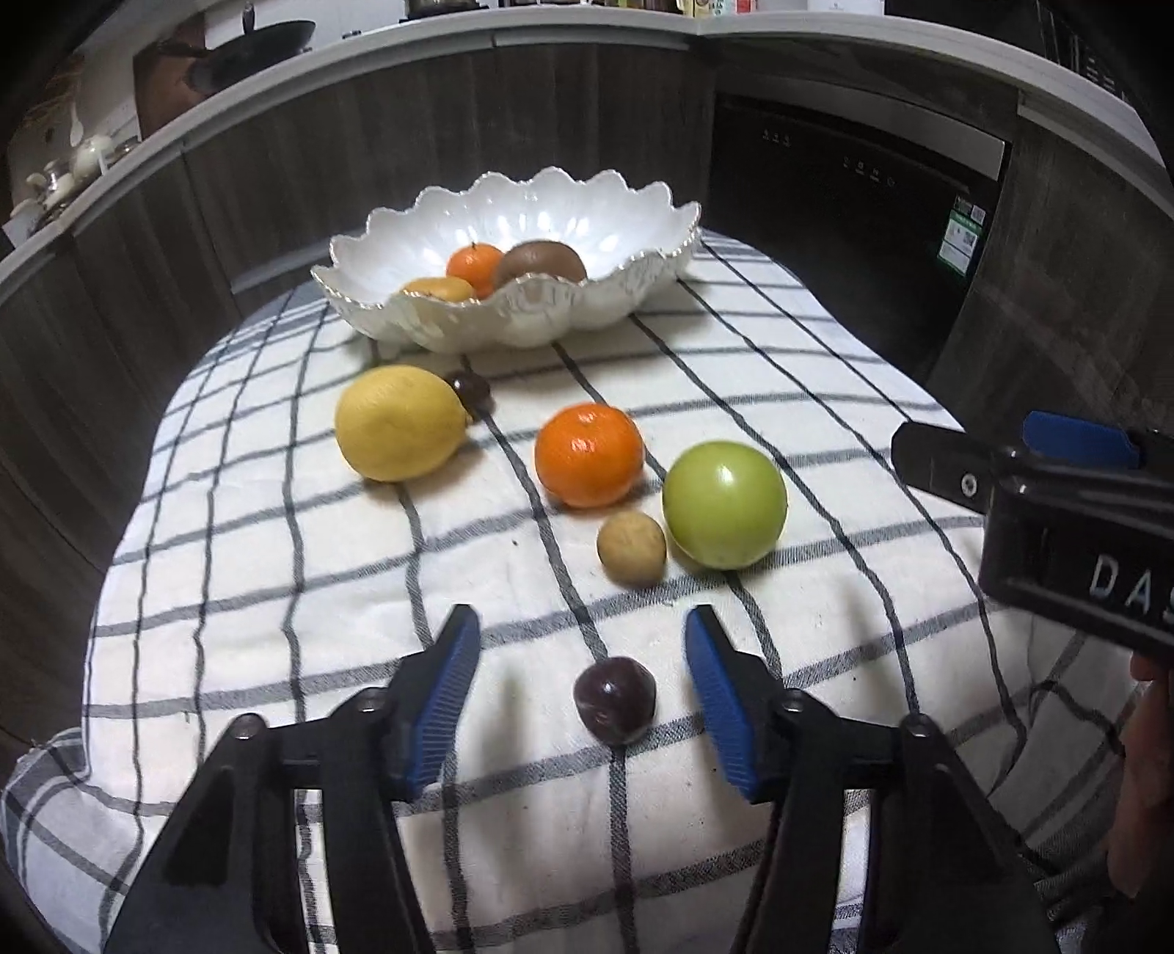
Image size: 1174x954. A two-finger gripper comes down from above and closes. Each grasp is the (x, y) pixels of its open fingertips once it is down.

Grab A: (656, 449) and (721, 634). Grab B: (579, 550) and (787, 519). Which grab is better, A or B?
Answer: B

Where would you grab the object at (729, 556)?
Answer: [[658, 478], [763, 591]]

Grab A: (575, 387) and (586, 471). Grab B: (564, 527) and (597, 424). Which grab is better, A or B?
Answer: B

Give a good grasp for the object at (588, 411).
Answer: [[516, 507], [653, 440]]

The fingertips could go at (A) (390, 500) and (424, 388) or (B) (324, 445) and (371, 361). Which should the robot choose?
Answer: A

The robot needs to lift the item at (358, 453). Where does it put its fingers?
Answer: [[329, 453], [496, 420]]

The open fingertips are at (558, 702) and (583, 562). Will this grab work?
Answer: No

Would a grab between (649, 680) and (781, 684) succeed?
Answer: No

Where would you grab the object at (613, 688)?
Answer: [[543, 691], [685, 717]]

